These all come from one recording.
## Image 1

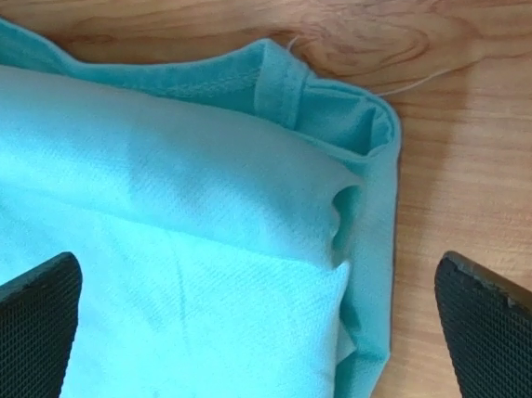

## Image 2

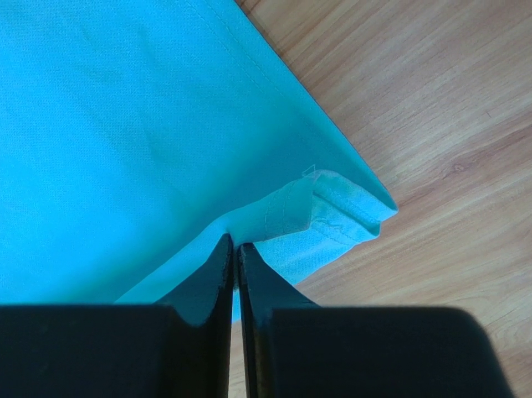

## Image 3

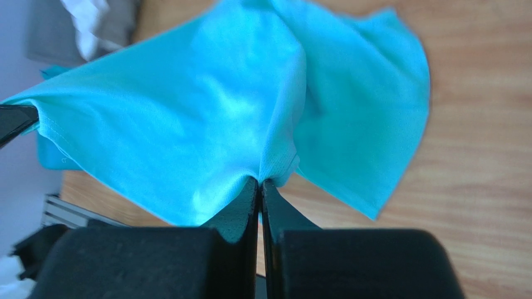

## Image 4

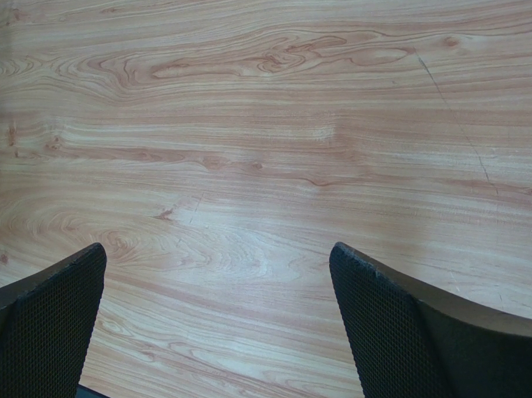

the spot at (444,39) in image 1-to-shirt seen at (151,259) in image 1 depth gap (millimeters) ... 58
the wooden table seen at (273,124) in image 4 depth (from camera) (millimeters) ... 353
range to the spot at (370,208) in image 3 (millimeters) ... 315
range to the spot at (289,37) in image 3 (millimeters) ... 363
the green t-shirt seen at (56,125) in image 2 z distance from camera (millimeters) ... 204
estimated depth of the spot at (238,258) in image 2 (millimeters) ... 120
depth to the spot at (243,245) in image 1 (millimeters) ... 162
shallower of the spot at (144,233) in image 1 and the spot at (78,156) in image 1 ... spot at (78,156) in image 1
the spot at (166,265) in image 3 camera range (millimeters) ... 31
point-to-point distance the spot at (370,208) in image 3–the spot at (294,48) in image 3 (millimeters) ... 226
